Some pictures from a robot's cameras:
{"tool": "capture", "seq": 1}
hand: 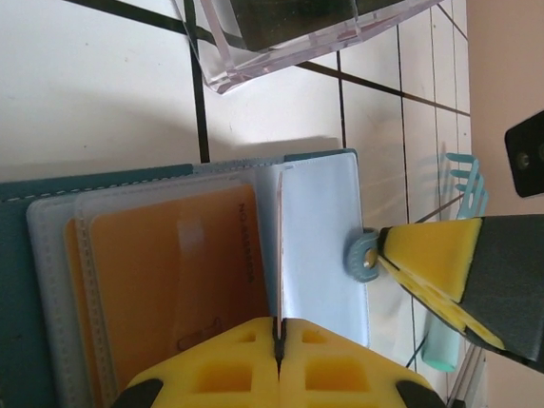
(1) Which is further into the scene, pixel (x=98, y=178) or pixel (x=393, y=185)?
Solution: Pixel (x=393, y=185)
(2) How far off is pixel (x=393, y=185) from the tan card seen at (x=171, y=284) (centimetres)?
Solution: 19.6cm
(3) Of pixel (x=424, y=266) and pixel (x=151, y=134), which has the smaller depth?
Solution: Pixel (x=151, y=134)
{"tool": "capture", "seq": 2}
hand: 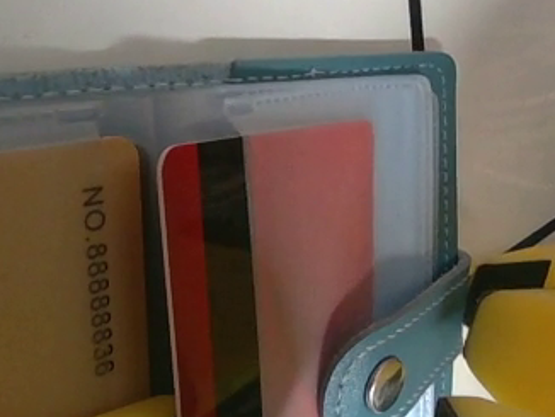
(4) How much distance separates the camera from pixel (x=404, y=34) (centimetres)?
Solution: 13.1cm
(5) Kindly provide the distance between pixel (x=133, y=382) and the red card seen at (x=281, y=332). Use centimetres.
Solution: 2.3cm
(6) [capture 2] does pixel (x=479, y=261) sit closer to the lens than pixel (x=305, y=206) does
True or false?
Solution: False
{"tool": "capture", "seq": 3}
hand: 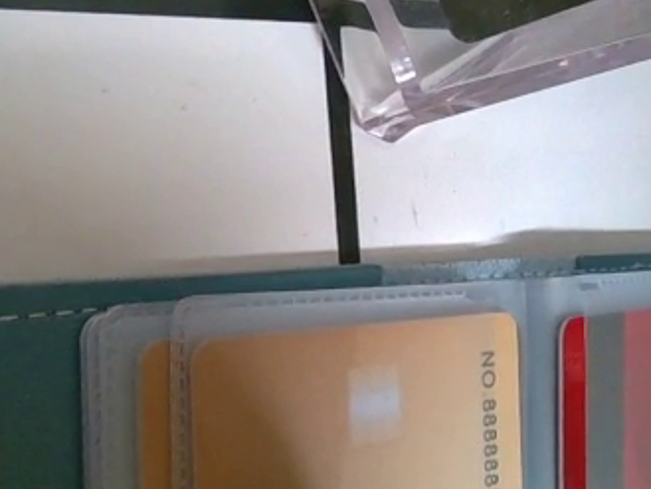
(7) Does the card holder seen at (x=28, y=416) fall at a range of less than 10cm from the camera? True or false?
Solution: True
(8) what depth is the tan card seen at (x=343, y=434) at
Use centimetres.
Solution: 10.2cm
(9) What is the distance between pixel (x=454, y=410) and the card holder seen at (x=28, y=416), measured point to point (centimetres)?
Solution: 5.8cm
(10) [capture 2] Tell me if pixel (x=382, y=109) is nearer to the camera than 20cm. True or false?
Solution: True
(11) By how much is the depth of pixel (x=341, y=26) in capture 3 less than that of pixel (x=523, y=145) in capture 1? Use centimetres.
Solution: 9.2cm
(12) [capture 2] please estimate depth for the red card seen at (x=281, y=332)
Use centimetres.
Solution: 10.2cm
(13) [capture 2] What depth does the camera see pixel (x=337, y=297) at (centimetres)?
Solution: 11.3cm
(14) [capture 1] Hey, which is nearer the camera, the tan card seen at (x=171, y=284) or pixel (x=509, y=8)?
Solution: The tan card seen at (x=171, y=284)
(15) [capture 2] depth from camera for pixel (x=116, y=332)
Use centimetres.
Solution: 8.7cm
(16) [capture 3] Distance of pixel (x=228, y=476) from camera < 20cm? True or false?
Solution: True
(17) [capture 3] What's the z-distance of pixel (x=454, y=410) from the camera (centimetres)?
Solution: 11.2cm
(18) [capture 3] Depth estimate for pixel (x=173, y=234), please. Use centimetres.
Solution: 9.7cm
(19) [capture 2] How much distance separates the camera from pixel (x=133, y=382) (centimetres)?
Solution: 9.0cm
